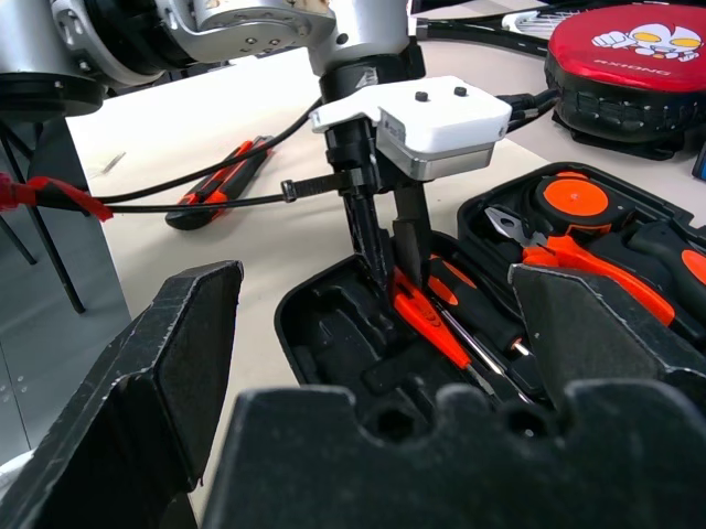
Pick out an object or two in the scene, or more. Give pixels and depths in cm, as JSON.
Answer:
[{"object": "utility knife", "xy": [220, 182], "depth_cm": 39.0}]

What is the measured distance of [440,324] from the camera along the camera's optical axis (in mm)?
254

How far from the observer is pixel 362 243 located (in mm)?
251

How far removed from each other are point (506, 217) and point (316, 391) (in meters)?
0.29

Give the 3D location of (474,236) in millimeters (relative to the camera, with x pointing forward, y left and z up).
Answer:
(302, -87, 17)

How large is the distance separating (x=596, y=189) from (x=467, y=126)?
221 mm

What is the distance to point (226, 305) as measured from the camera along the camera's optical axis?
0.09m

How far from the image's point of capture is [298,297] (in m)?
0.27

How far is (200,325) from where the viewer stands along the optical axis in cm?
7.3

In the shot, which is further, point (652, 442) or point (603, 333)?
point (603, 333)

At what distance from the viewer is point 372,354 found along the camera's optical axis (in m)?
0.26

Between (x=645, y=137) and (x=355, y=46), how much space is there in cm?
30.8

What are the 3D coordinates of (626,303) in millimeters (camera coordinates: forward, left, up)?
(69, -44, -7)

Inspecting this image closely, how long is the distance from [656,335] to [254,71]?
63.7cm

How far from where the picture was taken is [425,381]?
238 mm

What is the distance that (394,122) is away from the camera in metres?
0.17

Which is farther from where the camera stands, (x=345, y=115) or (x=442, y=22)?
(x=442, y=22)

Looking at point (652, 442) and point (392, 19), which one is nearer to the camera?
point (652, 442)
